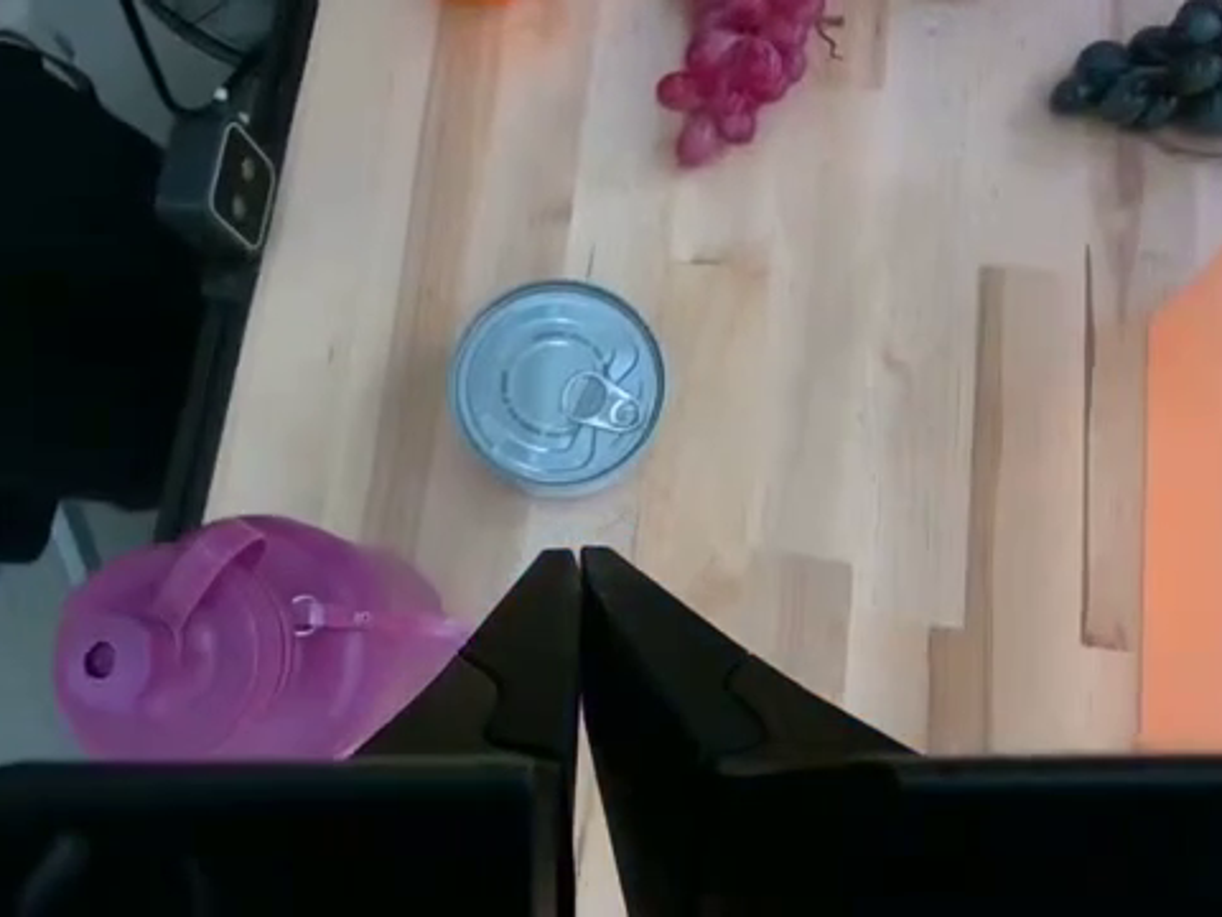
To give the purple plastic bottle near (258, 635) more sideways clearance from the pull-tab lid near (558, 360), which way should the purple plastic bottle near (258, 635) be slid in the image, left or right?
left
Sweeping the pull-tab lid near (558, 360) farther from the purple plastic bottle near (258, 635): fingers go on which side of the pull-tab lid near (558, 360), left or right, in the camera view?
left
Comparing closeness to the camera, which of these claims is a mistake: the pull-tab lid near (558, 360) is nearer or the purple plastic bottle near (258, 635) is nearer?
the pull-tab lid is nearer
